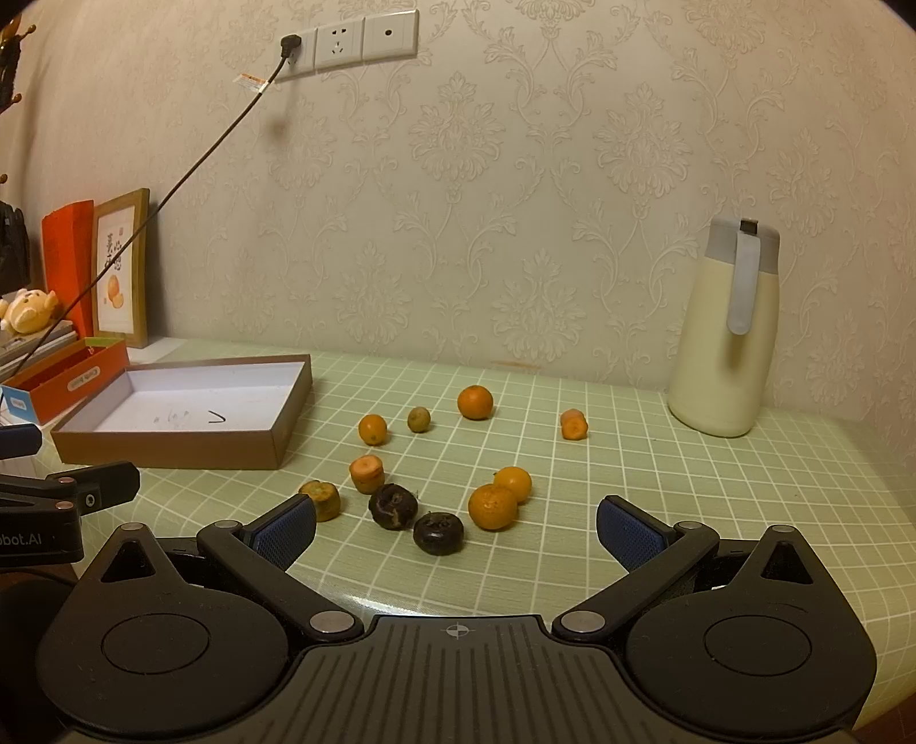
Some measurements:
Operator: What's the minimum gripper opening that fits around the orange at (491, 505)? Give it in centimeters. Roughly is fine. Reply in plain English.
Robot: The breadth of the orange at (491, 505) is about 4 centimeters.
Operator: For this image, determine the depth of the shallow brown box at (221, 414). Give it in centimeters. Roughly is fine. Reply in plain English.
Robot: Looking through the camera, the shallow brown box at (221, 414) is about 50 centimeters away.
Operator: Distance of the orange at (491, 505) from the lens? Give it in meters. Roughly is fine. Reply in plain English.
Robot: The estimated depth of the orange at (491, 505) from the camera is 0.33 meters.
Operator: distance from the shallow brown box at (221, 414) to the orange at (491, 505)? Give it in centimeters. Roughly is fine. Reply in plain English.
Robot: The shallow brown box at (221, 414) and the orange at (491, 505) sit about 38 centimeters from each other.
